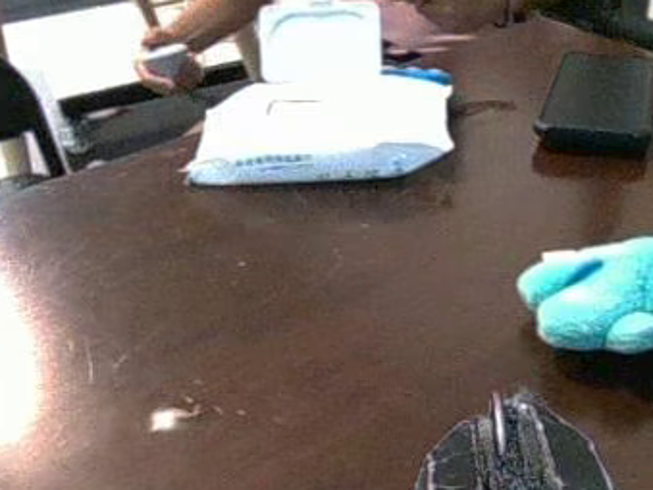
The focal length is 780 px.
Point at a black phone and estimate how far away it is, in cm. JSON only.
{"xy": [598, 105], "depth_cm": 53.2}
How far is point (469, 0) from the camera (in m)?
0.912
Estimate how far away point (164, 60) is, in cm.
112.6
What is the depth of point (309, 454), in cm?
31.7
